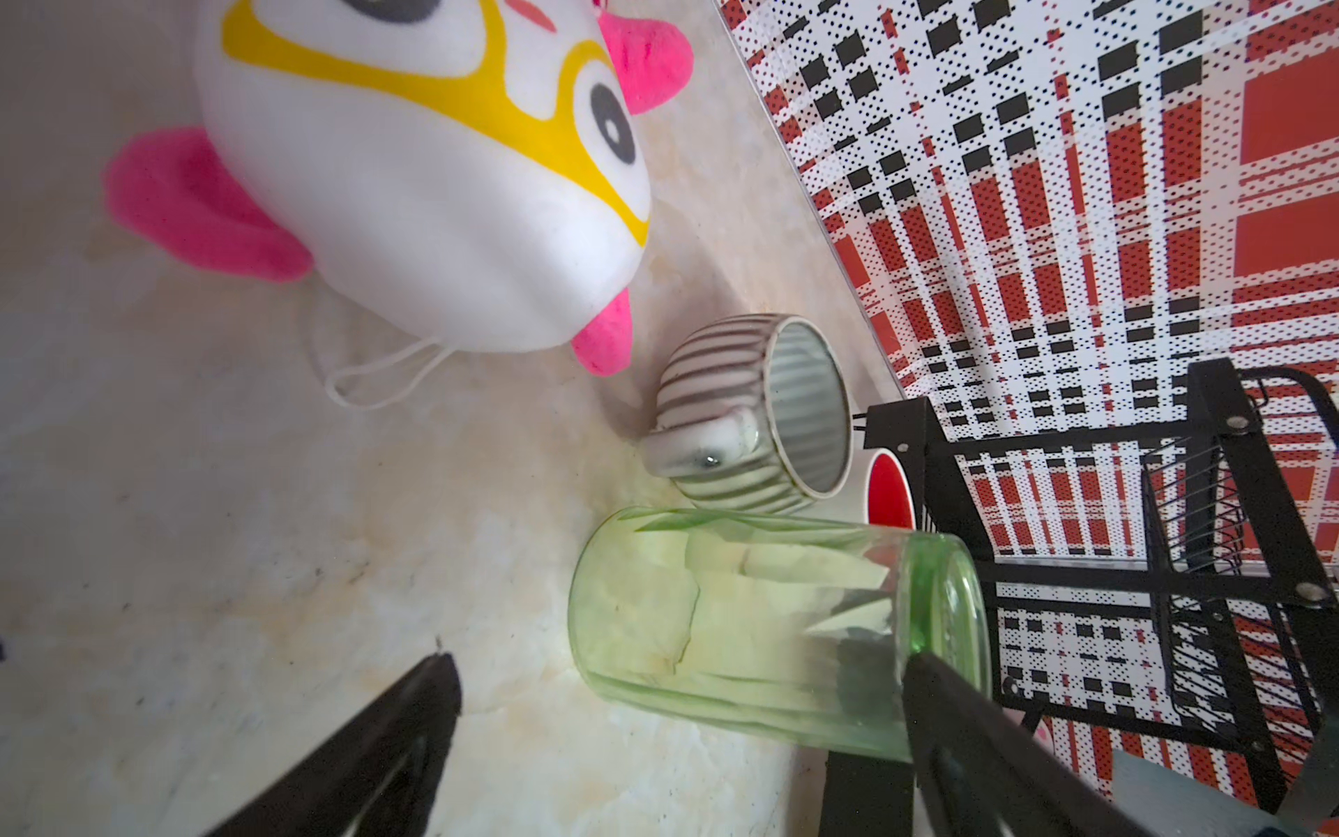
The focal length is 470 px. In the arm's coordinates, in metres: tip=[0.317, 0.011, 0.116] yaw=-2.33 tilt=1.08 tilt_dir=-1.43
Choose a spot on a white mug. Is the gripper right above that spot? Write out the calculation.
White mug: at (750, 440)
Spot straight below the gripper: (447, 635)
Offset right in the picture ≈ 0.082 m
Offset up in the picture ≈ 0.068 m
Picture right, in the arm's axes = (cos(yaw), sin(yaw)) = (cos(-2.33), sin(-2.33)) = (-0.688, -0.725)
Picture up, in the arm's axes = (-sin(yaw), cos(yaw)) = (0.725, -0.688)
Move = offset right × picture right + offset up × picture up = 0.082 × (-0.688, -0.725) + 0.068 × (0.725, -0.688) = (-0.007, -0.106) m
Target = tip + move = (0.317, 0.011) + (-0.007, -0.106) = (0.310, -0.095) m
Distance to move = √((-0.007)² + (-0.106)²) = 0.106 m
Lined up (within 0.02 m)? 0.106 ≥ 0.02, so no
